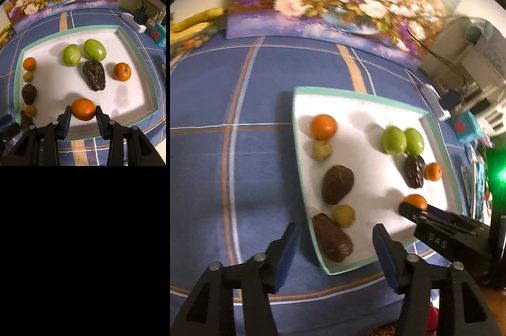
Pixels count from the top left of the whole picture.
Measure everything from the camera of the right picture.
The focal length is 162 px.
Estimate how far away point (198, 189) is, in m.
0.134
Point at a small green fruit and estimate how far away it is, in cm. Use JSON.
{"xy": [322, 150], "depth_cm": 17.8}
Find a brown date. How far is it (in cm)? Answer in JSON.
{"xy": [332, 241], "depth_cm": 14.6}
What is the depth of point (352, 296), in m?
0.155
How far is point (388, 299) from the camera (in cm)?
16.4
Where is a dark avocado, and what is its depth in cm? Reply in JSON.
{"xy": [337, 184], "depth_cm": 16.4}
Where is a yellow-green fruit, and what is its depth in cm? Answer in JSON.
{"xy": [344, 215], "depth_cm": 16.4}
